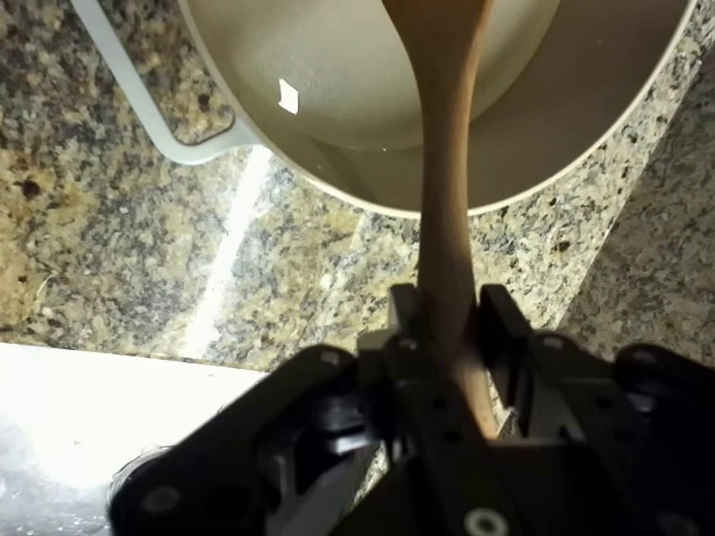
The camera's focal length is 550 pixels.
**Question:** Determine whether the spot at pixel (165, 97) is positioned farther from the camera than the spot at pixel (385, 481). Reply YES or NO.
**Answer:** YES

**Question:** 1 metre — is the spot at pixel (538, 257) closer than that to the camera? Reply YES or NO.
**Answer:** YES

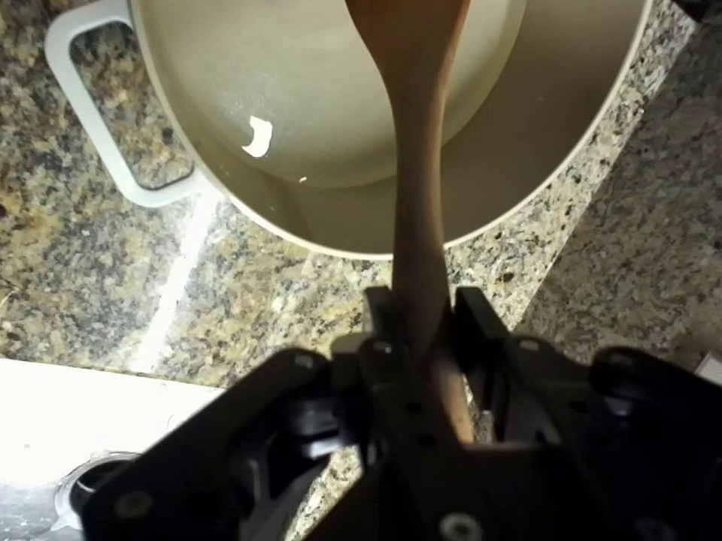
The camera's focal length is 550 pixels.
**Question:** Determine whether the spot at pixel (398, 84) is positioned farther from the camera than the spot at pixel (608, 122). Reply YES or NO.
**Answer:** NO

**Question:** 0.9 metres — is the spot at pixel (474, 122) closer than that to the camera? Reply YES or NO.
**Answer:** YES

